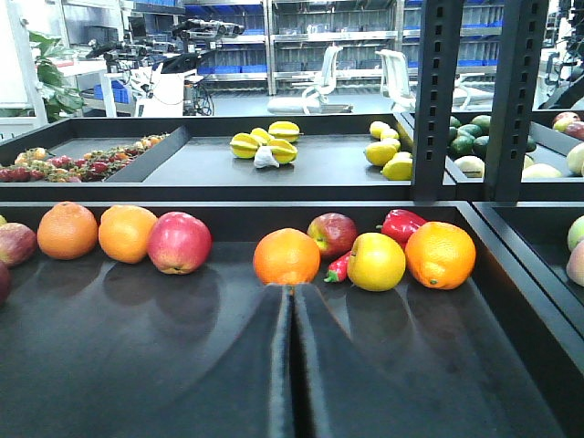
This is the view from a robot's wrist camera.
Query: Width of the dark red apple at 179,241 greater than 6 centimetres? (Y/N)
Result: Y
